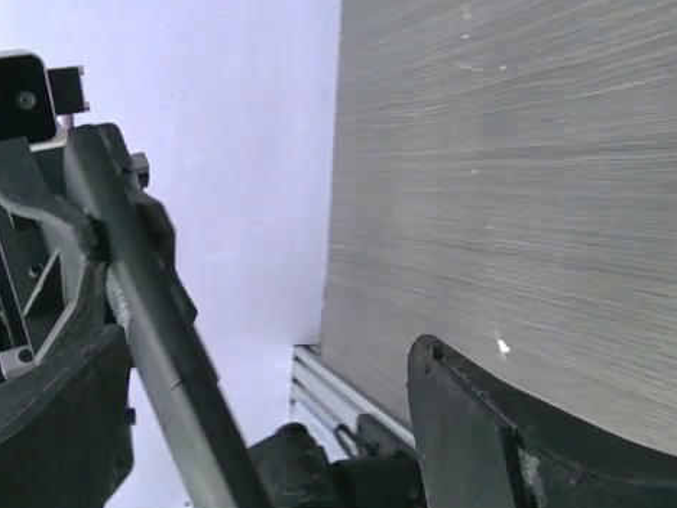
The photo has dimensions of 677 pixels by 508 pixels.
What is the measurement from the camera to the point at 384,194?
59.4 cm

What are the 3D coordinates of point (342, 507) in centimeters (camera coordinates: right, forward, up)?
(0.2, 46.5, -19.1)

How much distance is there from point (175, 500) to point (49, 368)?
0.73m

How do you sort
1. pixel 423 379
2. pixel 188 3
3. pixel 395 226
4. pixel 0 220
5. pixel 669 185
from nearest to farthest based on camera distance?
1. pixel 423 379
2. pixel 0 220
3. pixel 669 185
4. pixel 395 226
5. pixel 188 3

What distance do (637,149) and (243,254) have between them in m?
0.51

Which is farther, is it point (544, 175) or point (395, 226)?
point (395, 226)

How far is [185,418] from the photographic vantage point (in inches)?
5.67

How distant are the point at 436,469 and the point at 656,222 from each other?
0.25m

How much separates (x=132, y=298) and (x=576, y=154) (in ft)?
0.97

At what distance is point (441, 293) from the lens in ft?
1.65

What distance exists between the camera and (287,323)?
2.611 feet

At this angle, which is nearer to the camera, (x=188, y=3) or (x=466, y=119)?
(x=466, y=119)

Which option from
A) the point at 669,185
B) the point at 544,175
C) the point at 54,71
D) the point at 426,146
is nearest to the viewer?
the point at 54,71

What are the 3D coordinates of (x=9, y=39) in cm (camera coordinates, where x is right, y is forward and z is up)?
(-34.7, 63.3, 22.6)

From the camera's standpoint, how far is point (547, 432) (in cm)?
8.9

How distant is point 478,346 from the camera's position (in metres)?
0.46

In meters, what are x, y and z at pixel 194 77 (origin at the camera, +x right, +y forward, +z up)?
(-0.166, 0.710, 0.202)

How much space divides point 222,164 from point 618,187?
0.49m

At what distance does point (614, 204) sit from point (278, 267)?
1.599ft

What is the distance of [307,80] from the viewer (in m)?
0.76

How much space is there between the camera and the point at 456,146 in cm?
48.6

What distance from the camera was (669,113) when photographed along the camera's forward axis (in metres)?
0.32
